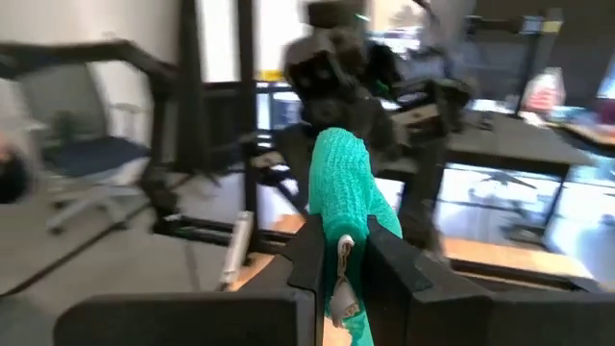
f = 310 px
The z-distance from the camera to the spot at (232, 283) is 0.63 m.
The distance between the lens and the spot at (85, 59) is 0.58 m.
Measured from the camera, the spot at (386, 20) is 2.89 m away.
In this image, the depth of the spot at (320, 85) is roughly 0.26 m.
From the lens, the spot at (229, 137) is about 2.88 m away.
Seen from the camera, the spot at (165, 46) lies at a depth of 2.60 m.
